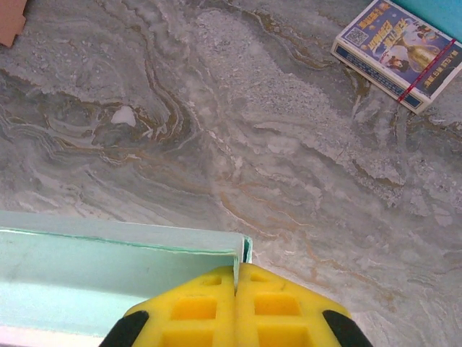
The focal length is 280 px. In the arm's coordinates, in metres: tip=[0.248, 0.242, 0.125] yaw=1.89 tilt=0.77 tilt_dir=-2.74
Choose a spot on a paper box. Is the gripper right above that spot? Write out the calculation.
Paper box: at (406, 57)
Going straight down, the gripper lands at: (247, 273)
Error right in the image ≈ 0.130 m
Error up in the image ≈ 0.155 m
Image right, in the arm's axes = (cos(yaw), sin(yaw)) = (cos(1.89), sin(1.89)) = (-0.314, 0.949)
Image up, in the arm's axes = (-sin(yaw), cos(yaw)) = (-0.949, -0.314)
Move = error right × image right + error up × image up = 0.130 × (-0.314, 0.949) + 0.155 × (-0.949, -0.314) = (-0.188, 0.075) m
Target = tip + move = (0.248, 0.242) + (-0.188, 0.075) = (0.060, 0.317) m
Distance to move = √((-0.188)² + 0.075²) = 0.202 m
Lined up (within 0.02 m)? 0.202 ≥ 0.02, so no
